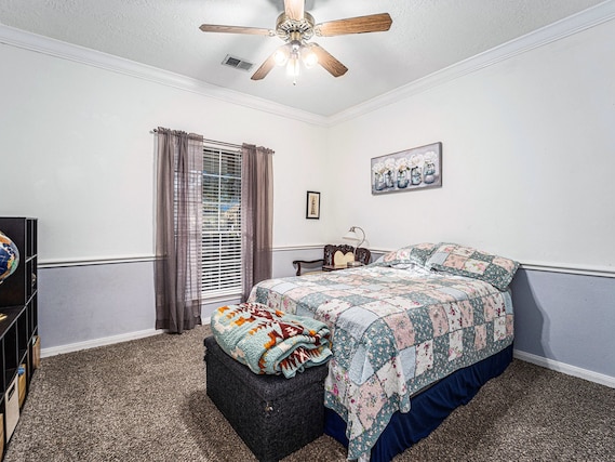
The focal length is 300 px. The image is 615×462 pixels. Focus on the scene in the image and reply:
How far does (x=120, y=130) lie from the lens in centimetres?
295

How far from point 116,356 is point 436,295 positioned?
274 centimetres

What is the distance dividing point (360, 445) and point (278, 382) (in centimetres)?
47

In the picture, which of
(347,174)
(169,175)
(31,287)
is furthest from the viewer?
(347,174)

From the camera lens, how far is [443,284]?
8.01 ft

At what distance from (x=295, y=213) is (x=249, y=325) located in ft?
9.14

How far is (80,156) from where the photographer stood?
9.00 ft

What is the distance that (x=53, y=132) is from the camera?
8.57ft

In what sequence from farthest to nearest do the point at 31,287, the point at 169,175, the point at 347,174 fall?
the point at 347,174, the point at 169,175, the point at 31,287

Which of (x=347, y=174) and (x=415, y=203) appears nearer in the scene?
(x=415, y=203)

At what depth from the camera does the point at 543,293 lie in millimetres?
2691

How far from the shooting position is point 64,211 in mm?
2668

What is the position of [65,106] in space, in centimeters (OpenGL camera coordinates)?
(-225, 115, -266)

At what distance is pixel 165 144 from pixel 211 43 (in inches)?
43.6

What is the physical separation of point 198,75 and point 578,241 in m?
3.92

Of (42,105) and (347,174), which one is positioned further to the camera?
(347,174)

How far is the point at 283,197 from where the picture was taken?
14.0 feet

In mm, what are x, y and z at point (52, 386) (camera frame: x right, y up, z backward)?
(-1866, -1137, -2093)

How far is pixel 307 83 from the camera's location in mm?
3498

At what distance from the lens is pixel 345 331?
1655 mm

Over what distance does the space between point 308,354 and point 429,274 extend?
175 cm

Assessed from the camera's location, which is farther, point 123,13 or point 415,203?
point 415,203

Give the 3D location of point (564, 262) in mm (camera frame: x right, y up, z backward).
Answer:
(2122, -259, -2588)
